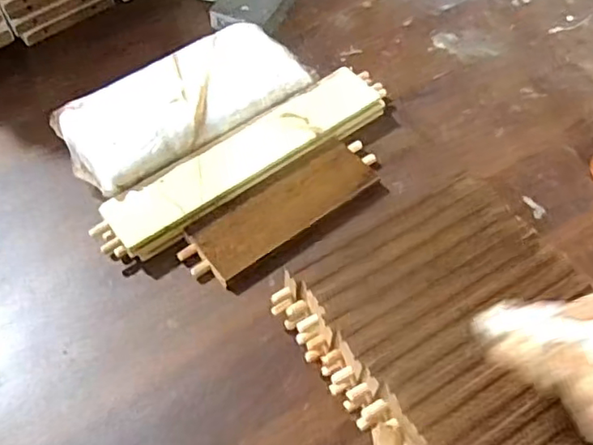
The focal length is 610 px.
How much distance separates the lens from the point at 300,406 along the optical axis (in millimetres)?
455

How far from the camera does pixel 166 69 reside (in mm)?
563

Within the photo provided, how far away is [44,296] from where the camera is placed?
49.3 cm

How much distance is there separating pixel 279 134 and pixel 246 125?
3.2 cm

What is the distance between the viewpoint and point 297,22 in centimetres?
70.1

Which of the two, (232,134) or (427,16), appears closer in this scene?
(232,134)

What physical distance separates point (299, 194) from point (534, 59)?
1.050ft

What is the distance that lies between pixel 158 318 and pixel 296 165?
7.33 inches

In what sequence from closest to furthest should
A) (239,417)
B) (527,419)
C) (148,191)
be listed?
(527,419), (239,417), (148,191)

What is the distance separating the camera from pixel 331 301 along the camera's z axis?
0.438 m

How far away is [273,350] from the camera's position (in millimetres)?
477

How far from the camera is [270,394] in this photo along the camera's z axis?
46.1cm

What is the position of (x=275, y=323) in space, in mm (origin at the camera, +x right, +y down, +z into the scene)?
(-18, 81, 487)

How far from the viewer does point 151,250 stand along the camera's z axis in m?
0.516

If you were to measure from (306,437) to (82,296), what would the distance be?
0.702 ft

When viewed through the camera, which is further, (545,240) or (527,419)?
(545,240)

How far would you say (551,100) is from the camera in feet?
2.107

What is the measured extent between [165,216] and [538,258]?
295 mm

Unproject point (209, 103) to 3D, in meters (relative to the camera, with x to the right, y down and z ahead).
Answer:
(-0.080, -0.109, 0.546)

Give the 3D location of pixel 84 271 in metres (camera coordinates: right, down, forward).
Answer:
(-0.181, 0.042, 0.506)

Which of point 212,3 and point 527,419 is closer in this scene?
point 527,419

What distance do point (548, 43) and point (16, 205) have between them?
1.913 ft

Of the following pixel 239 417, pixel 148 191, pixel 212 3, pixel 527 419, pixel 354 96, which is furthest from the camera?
pixel 212 3
